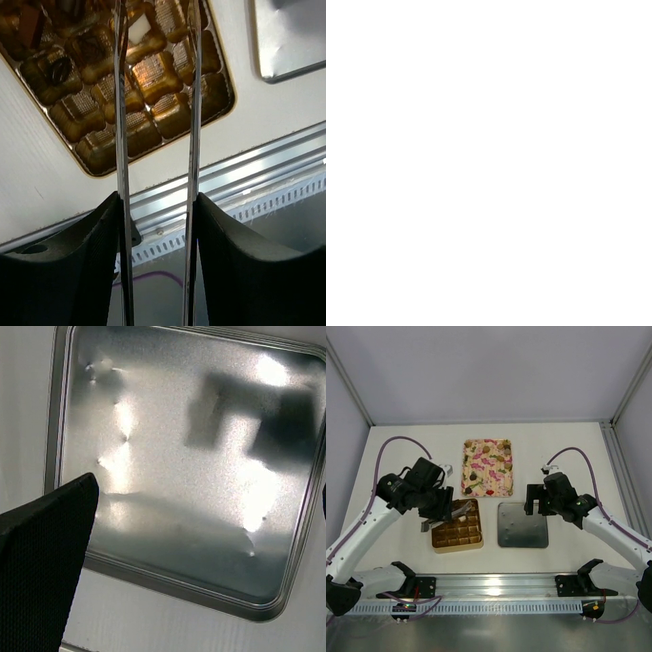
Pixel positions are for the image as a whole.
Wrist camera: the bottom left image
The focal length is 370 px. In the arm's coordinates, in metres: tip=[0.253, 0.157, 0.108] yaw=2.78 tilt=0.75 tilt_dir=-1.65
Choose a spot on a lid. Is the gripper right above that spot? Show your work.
Lid: pixel (196, 451)
Where the gripper would land: (247, 445)
Error right in the picture ≈ -0.034 m
Error up in the picture ≈ -0.005 m
Picture right, in the arm's axes = (cos(yaw), sin(yaw)) = (cos(2.78), sin(2.78)) = (-0.935, 0.354)
Picture up, in the arm's axes = (-sin(yaw), cos(yaw)) = (-0.354, -0.935)
Move = error right · picture right + error up · picture up = -0.034 · (-0.935, 0.354) + (-0.005) · (-0.354, -0.935) = (0.034, -0.007) m
New position = tip + move = (0.253, 0.157) + (0.034, -0.007) = (0.287, 0.150) m
Length of the move = √(0.034² + (-0.007)²) = 0.035 m
Lined up (within 0.02 m)? 0.035 ≥ 0.02, so no
